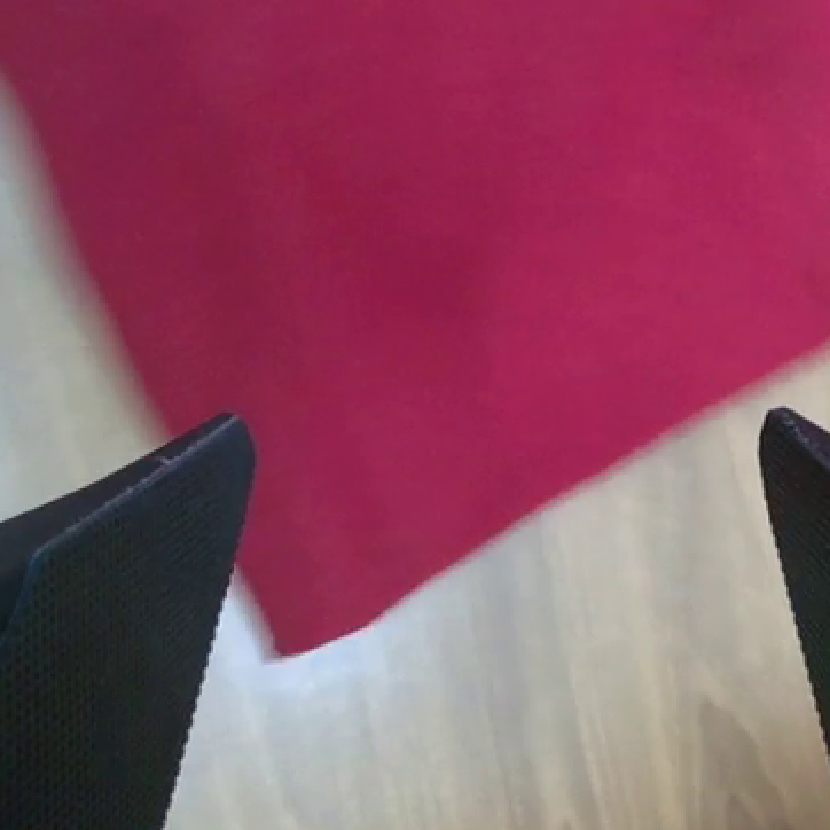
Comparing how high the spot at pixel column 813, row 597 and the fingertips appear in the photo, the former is lower.
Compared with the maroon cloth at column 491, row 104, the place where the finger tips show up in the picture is lower.
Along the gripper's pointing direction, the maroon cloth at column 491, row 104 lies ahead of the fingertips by 5.5 inches.
